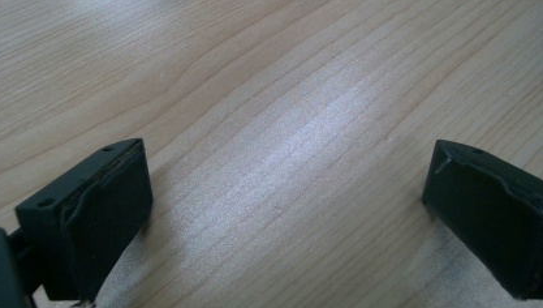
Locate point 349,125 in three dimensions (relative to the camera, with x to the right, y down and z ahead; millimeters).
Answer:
(30, -11, 110)

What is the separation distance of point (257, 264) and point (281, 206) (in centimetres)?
2.0

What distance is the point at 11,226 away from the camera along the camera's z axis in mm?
92

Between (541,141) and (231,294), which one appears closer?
(231,294)

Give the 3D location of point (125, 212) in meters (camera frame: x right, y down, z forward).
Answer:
(-0.037, 0.015, 0.072)

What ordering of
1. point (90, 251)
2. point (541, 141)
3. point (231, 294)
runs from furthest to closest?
point (541, 141), point (231, 294), point (90, 251)

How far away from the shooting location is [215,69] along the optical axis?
0.118 meters

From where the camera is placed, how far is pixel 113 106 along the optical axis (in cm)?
11.0

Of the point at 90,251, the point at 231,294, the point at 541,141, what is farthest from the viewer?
the point at 541,141

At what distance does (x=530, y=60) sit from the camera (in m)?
0.125

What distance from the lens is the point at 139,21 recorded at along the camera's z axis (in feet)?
0.417

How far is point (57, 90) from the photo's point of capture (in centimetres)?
11.2

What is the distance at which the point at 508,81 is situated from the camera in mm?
120

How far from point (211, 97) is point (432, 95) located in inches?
3.57

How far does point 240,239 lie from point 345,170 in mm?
44

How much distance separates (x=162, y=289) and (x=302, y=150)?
6.5cm

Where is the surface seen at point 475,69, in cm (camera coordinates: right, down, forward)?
(8.8, -3.6, 12.2)

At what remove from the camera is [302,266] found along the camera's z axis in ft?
0.297

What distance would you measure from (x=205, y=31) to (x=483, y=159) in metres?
0.114

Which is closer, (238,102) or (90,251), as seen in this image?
(90,251)

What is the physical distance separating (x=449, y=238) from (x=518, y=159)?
0.143 ft

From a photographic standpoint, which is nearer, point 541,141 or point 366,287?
point 366,287

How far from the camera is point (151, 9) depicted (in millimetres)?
130
